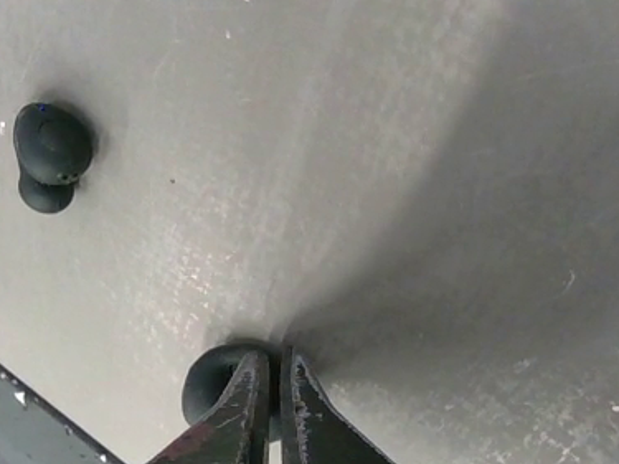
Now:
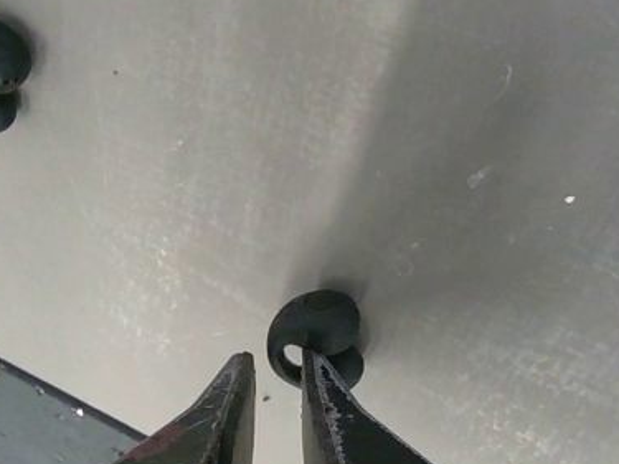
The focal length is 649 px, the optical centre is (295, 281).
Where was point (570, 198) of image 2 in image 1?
[616, 406]
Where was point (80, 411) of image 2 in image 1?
[103, 458]
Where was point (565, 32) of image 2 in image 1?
out of view
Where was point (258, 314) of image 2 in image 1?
hidden
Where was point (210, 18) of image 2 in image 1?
[272, 156]
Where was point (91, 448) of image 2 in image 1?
out of view
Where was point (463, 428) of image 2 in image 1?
out of view
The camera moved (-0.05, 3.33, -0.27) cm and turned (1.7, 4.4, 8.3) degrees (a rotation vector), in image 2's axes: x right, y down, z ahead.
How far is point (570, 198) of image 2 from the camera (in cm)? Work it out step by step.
In image 1: (616, 406)
Lens distortion: small
Corrected for the turn = (616, 406) rotated by (-1.7, -4.4, -8.3) degrees = (573, 378)
Parallax in y = 378 - 198 = 180 px
Pixels from centre = 378 - 281 = 97 px
Depth = (focal length · move down - pixels from centre · move ahead) / parallax = (649 · 3.33 - 97 · (-0.27)) / 180 = (2161.17 - (-26.19)) / 180 = 2187.36 / 180 = 12.2 cm
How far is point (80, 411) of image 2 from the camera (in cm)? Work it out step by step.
In image 1: (103, 458)
Lens distortion: small
Corrected for the turn = (103, 458) rotated by (-1.7, -4.4, -8.3) degrees = (76, 514)
Parallax in y = 514 - 411 = 103 px
Pixels from centre = 514 - 281 = 233 px
Depth = (focal length · move down - pixels from centre · move ahead) / parallax = (649 · 3.33 - 233 · (-0.27)) / 103 = (2161.17 - (-62.91)) / 103 = 2224.08 / 103 = 21.6 cm
